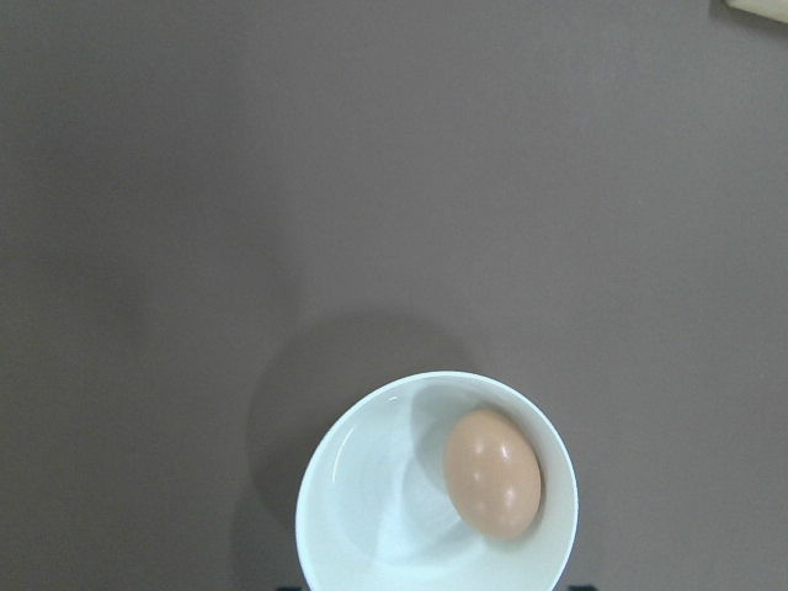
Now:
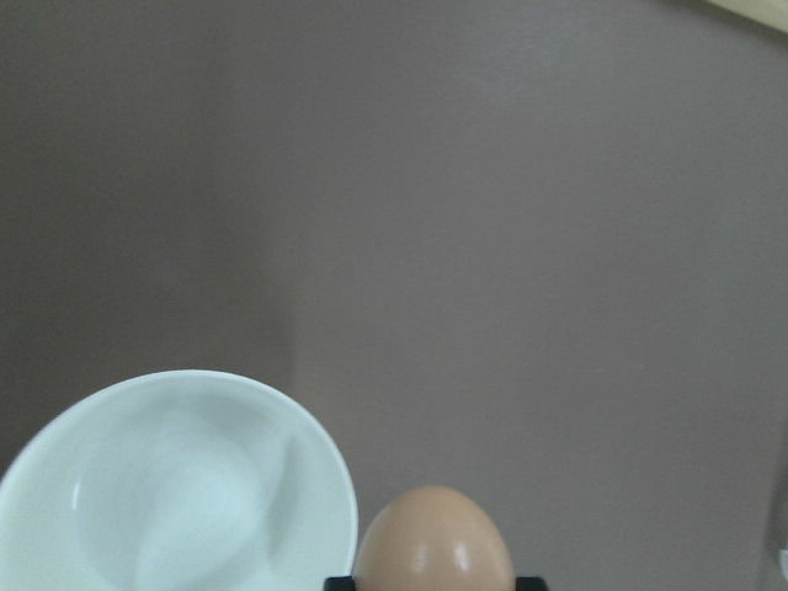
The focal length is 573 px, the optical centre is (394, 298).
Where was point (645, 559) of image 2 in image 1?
out of view
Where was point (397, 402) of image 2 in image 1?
[579, 398]
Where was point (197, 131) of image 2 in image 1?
[417, 174]
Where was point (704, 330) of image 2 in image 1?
out of view
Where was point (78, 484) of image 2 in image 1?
[334, 465]
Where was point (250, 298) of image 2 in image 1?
[459, 311]
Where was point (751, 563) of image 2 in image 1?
out of view
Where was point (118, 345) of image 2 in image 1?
[360, 352]
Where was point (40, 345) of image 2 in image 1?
[301, 353]
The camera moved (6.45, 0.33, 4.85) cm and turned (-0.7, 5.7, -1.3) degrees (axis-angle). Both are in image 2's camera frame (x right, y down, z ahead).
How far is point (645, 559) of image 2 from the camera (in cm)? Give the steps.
Match in image 1: out of view, so can't triangulate
Depth: about 30.3 cm
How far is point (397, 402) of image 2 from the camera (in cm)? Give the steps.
Match in image 1: (579, 398)
Lens distortion: small
Without the rotation = (579, 398) rotated by (0.7, -5.7, 1.3) degrees = (515, 392)
Parallax in x = 515 - 397 = 118 px
Pixels from centre = 515 - 394 = 121 px
Depth = (focal length * move right - pixels from centre * move ahead) / parallax = (573 * 6.45 - 121 * 4.85) / 118 = (3695.85 - 586.85) / 118 = 3109 / 118 = 26.3 cm
